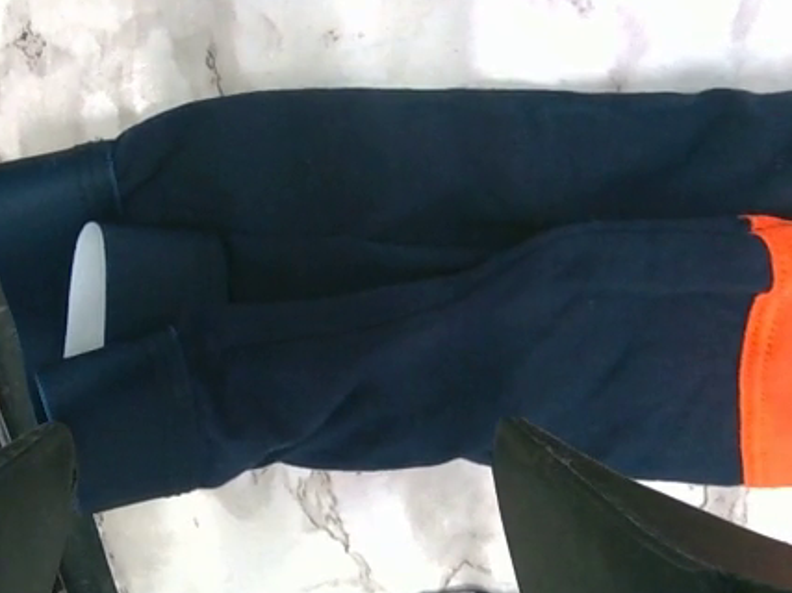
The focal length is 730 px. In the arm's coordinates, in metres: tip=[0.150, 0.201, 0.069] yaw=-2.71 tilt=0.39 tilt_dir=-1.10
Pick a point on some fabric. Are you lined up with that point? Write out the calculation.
Fabric: pixel (353, 278)
Going straight down, the gripper lands at: (285, 389)
Offset right in the image ≈ 0.016 m
Offset up in the image ≈ 0.020 m
Image right, in the arm's axes = (cos(yaw), sin(yaw)) = (cos(-2.71), sin(-2.71)) = (-0.908, -0.418)
Image up, in the arm's axes = (-sin(yaw), cos(yaw)) = (0.418, -0.908)
Move = offset right × image right + offset up × image up = 0.016 × (-0.908, -0.418) + 0.020 × (0.418, -0.908) = (-0.006, -0.025) m
Target = tip + move = (0.150, 0.201) + (-0.006, -0.025) = (0.144, 0.176) m
Distance to move = √((-0.006)² + (-0.025)²) = 0.026 m
Lined up (within 0.02 m)? 0.026 ≥ 0.02, so no
